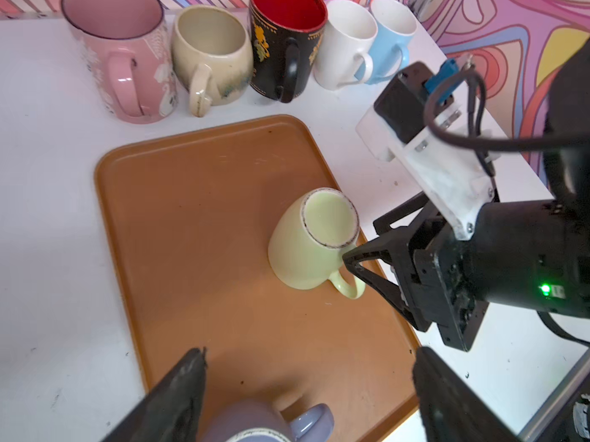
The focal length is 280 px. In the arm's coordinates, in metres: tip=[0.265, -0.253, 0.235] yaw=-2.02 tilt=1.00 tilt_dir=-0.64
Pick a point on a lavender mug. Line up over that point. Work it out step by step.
Lavender mug: pixel (249, 435)
Spot straight below the gripper: (242, 372)
Gap right in the picture ≈ 0.000 m
Gap up in the picture ≈ -0.034 m
Picture right, in the arm's axes = (cos(yaw), sin(yaw)) = (cos(-2.02), sin(-2.02)) = (-0.434, -0.901)
Picture up, in the arm's axes = (-sin(yaw), cos(yaw)) = (0.901, -0.434)
Move = gap right × picture right + gap up × picture up = 0.000 × (-0.434, -0.901) + (-0.034) × (0.901, -0.434) = (-0.031, 0.015) m
Target = tip + move = (0.265, -0.253) + (-0.031, 0.015) = (0.234, -0.238) m
Distance to move = √((-0.031)² + 0.015²) = 0.034 m
Already lined up (within 0.02 m)? 0.034 ≥ 0.02, so no
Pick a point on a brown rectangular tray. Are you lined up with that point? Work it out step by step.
Brown rectangular tray: pixel (198, 192)
Spot straight below the gripper: (242, 372)
Gap right in the picture ≈ -0.072 m
Gap up in the picture ≈ 0.179 m
Picture right, in the arm's axes = (cos(yaw), sin(yaw)) = (cos(-2.02), sin(-2.02)) = (-0.434, -0.901)
Picture up, in the arm's axes = (-sin(yaw), cos(yaw)) = (0.901, -0.434)
Move = gap right × picture right + gap up × picture up = -0.072 × (-0.434, -0.901) + 0.179 × (0.901, -0.434) = (0.193, -0.013) m
Target = tip + move = (0.265, -0.253) + (0.193, -0.013) = (0.458, -0.266) m
Distance to move = √(0.193² + (-0.013)²) = 0.193 m
Lined up (within 0.02 m)? 0.193 ≥ 0.02, so no
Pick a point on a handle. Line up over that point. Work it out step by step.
Handle: pixel (119, 62)
Spot straight below the gripper: (242, 372)
Gap right in the picture ≈ -0.146 m
Gap up in the picture ≈ 0.232 m
Picture right, in the arm's axes = (cos(yaw), sin(yaw)) = (cos(-2.02), sin(-2.02)) = (-0.434, -0.901)
Picture up, in the arm's axes = (-sin(yaw), cos(yaw)) = (0.901, -0.434)
Move = gap right × picture right + gap up × picture up = -0.146 × (-0.434, -0.901) + 0.232 × (0.901, -0.434) = (0.272, 0.031) m
Target = tip + move = (0.265, -0.253) + (0.272, 0.031) = (0.537, -0.222) m
Distance to move = √(0.272² + 0.031²) = 0.274 m
Already lined up (within 0.02 m)? 0.274 ≥ 0.02, so no
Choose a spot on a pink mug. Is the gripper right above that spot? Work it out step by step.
Pink mug: pixel (111, 9)
Spot straight below the gripper: (242, 372)
Gap right in the picture ≈ -0.182 m
Gap up in the picture ≈ 0.317 m
Picture right, in the arm's axes = (cos(yaw), sin(yaw)) = (cos(-2.02), sin(-2.02)) = (-0.434, -0.901)
Picture up, in the arm's axes = (-sin(yaw), cos(yaw)) = (0.901, -0.434)
Move = gap right × picture right + gap up × picture up = -0.182 × (-0.434, -0.901) + 0.317 × (0.901, -0.434) = (0.365, 0.026) m
Target = tip + move = (0.265, -0.253) + (0.365, 0.026) = (0.630, -0.227) m
Distance to move = √(0.365² + 0.026²) = 0.366 m
Lined up (within 0.02 m)? 0.366 ≥ 0.02, so no
